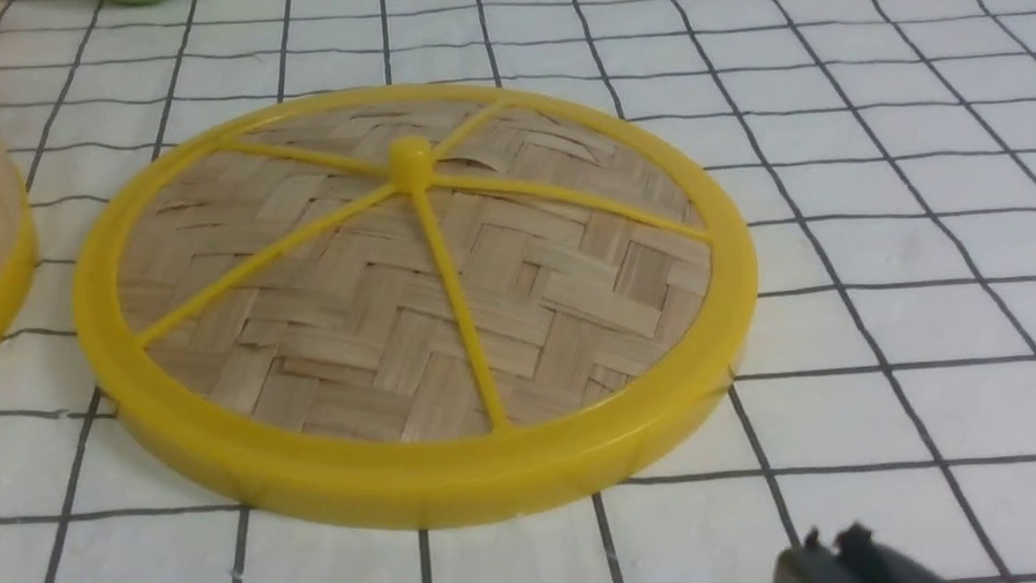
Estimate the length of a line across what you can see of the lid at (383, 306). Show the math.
Actual span ~ 21.1 cm
Endpoints: (75, 315), (757, 297)
Span in the image = sqrt((757 - 75)**2 + (315 - 297)**2) = 682 px
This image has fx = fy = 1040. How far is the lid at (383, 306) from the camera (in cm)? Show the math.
Depth = focal length * actual span / span in the image = 1040 * 21.1 / 682 = 32.2 cm
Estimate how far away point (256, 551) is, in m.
0.278
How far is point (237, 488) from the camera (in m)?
0.286
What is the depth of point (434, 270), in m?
0.311
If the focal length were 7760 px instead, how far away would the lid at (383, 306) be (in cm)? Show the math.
Depth = focal length * actual span / span in the image = 7760 * 21.1 / 682 = 240.1 cm
